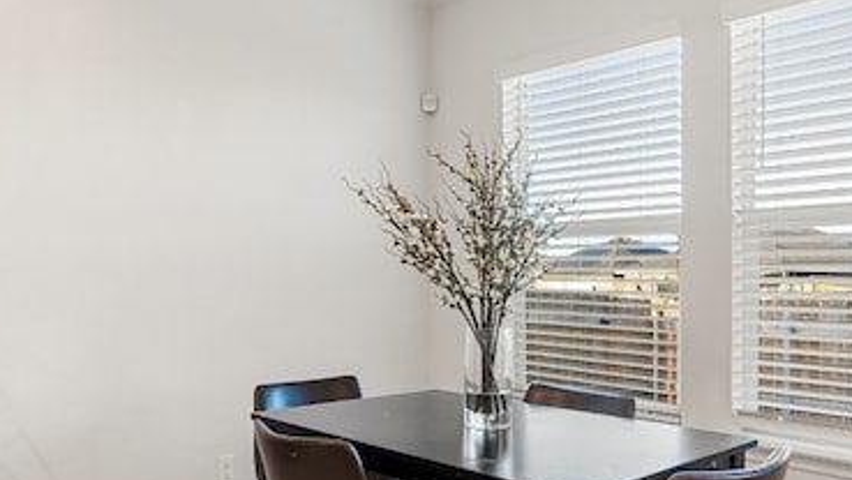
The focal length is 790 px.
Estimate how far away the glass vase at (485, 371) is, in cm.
220.1
